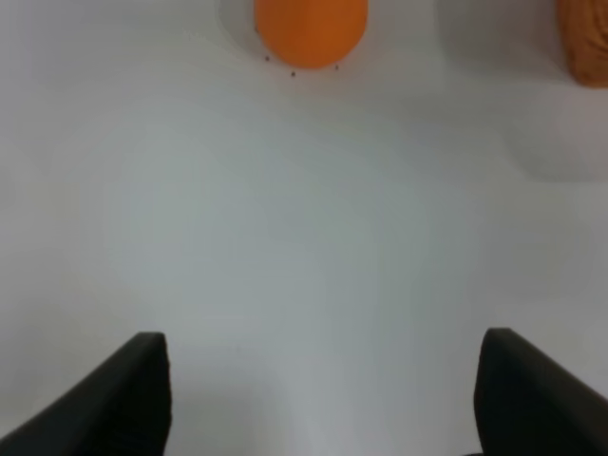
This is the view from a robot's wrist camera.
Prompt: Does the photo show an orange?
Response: yep

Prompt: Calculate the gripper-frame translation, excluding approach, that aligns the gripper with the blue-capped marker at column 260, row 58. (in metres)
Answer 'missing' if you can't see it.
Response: missing

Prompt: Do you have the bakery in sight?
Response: nope

